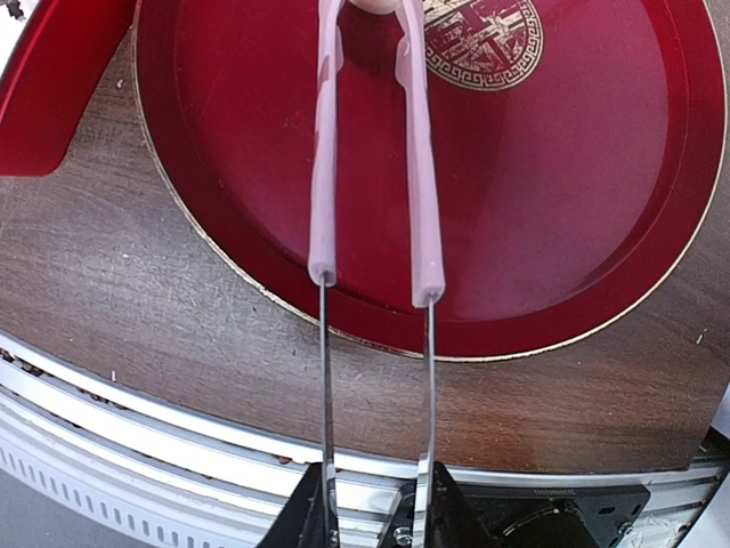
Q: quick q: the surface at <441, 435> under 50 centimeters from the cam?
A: yes
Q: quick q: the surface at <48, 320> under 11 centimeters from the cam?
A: no
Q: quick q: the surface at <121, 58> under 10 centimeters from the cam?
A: no
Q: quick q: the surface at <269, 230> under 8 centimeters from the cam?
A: no
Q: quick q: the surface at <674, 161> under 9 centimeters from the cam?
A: no
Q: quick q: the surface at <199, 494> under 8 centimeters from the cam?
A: no
